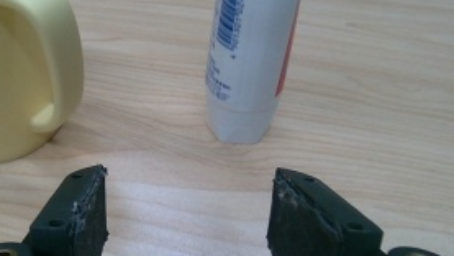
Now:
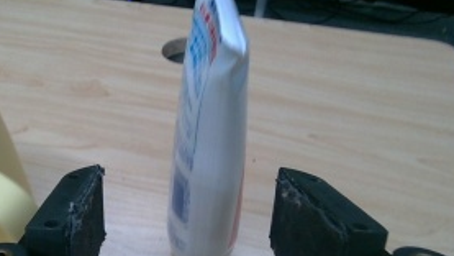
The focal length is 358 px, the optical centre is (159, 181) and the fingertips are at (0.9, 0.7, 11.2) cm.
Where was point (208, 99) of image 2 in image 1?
out of view
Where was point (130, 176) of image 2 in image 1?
[158, 62]
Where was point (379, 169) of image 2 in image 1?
[425, 51]
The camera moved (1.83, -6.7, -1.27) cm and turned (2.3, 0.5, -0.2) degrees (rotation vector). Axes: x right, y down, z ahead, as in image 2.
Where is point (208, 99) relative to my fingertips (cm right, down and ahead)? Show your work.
In image 1: out of view, so can't triangulate
Estimated depth ≈ 11.0 cm
Right of the camera = (x - centre x) · depth / focal length = (208 - 159) · 11.0 / 358 = 1.5 cm
Down from the camera = (y - centre y) · depth / focal length = (99 - 181) · 11.0 / 358 = -2.5 cm
Offset = (right, down, depth) - fingertips = (1.5, -2.5, 11.0) - (0.9, 0.7, 11.2) = (0.6, -3.2, -0.2) cm
Between the fingers? no
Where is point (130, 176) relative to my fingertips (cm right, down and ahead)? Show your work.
In image 1: (158, 62)
Lens distortion: small
With the camera's turn undone = (158, 62) rotated by (-2.3, -0.5, 0.2) degrees = (155, 78)
Parallax in y = 78 - 176 = -98 px
Pixels from centre = 78 - 181 = -103 px
Depth = (focal length · move down - pixels from centre · move ahead) / parallax = (358 · (-6.7) - (-103) · (-1.27)) / (-98) = (-2398.6 - 130.81) / (-98) = -2529.41 / (-98) = 25.8 cm
Right of the camera = (x - centre x) · depth / focal length = (130 - 159) · 25.8 / 358 = -2.1 cm
Down from the camera = (y - centre y) · depth / focal length = (176 - 181) · 25.8 / 358 = -0.4 cm
Offset = (right, down, depth) - fingertips = (-2.1, -0.4, 25.8) - (0.9, 0.7, 11.2) = (-3.0, -1.1, 14.6) cm
Between the fingers? no
